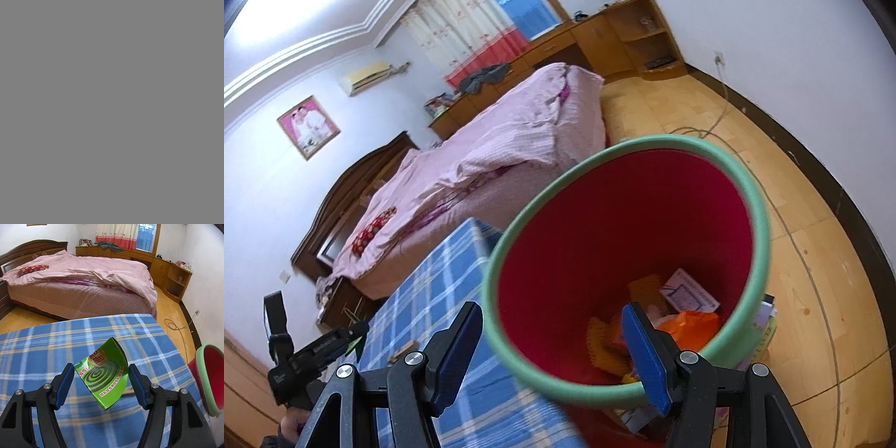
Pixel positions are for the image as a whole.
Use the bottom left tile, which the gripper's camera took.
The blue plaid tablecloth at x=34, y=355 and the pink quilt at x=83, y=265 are one hundred seventeen centimetres apart.
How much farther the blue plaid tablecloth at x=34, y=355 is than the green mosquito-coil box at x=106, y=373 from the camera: seven centimetres.
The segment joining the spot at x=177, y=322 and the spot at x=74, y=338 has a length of one hundred sixty-three centimetres.
